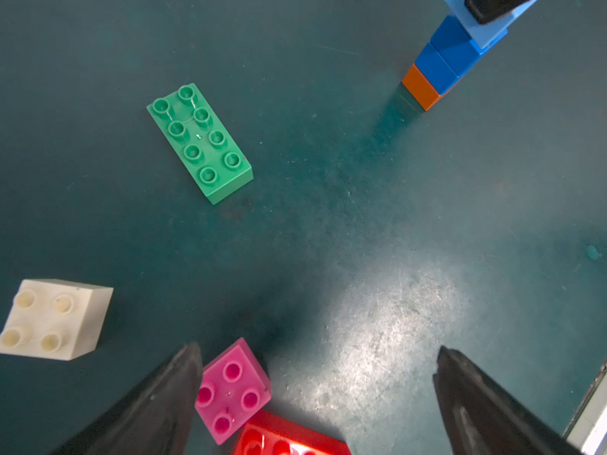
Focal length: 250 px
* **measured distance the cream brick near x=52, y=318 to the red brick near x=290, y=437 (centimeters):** 12.8
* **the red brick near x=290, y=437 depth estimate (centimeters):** 13.5
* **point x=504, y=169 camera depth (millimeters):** 196
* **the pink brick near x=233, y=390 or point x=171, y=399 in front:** point x=171, y=399
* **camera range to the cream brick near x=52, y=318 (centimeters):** 13.0
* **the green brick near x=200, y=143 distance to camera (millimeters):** 155
